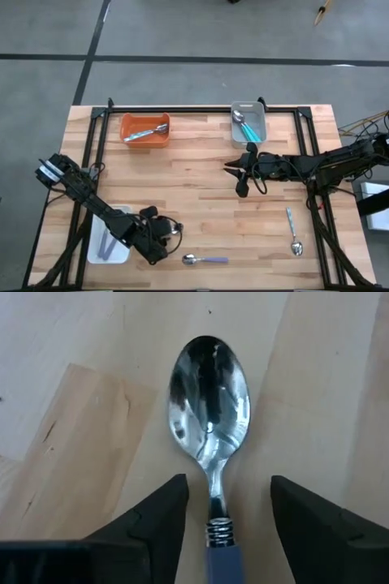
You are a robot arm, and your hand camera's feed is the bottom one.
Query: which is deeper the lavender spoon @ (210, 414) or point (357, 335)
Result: It's point (357, 335).
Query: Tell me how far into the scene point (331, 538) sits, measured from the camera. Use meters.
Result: That's 0.063 m.
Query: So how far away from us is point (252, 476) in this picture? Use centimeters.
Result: It's about 11.0 cm away.
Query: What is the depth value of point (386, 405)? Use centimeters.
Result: Close to 11.7 cm.
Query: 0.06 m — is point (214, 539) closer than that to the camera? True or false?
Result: false
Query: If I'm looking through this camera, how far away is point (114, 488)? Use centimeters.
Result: About 10.9 cm from the camera.
